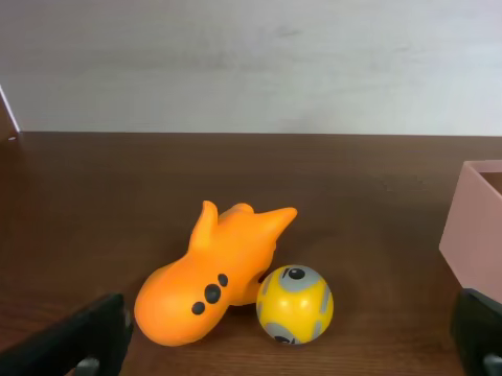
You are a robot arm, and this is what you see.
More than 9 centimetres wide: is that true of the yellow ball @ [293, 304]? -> no
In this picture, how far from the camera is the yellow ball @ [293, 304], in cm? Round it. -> About 23 centimetres from the camera.
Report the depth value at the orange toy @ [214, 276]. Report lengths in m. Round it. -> I'd estimate 0.26 metres.
